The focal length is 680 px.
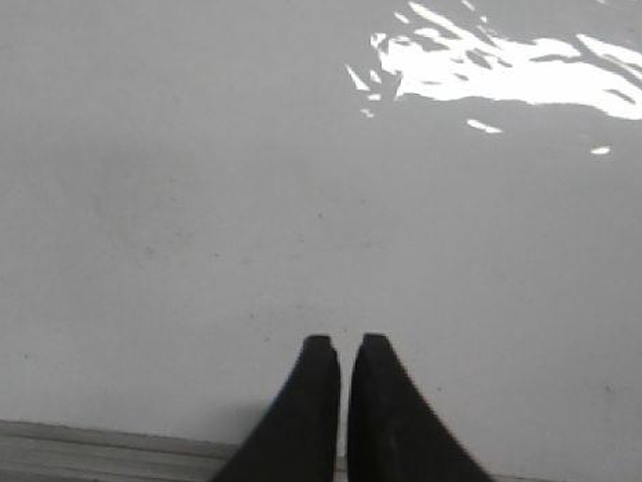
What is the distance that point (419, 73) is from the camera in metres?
0.169

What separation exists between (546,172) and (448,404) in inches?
2.43

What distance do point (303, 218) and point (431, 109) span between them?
0.043 m

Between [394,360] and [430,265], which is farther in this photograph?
[430,265]

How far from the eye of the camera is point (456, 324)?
0.547 ft

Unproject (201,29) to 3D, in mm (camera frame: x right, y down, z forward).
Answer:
(-30, -53, 170)

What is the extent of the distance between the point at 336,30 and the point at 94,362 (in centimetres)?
10.0

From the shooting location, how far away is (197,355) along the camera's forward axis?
166 millimetres

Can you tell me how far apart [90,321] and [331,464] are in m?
0.105

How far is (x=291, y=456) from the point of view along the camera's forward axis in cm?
7.9

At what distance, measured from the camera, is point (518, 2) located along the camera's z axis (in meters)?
0.172

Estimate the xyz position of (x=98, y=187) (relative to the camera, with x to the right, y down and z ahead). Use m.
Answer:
(-0.054, -0.013, 0.167)

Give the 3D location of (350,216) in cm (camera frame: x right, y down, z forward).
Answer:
(0.7, -0.6, 16.7)

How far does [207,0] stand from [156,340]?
8.5cm

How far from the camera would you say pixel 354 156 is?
0.552 feet

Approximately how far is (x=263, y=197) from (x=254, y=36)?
0.135 ft

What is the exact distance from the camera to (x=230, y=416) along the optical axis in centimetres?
16.3

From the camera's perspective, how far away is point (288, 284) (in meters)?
0.167

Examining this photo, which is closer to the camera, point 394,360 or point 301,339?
point 394,360

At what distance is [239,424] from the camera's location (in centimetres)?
16.2
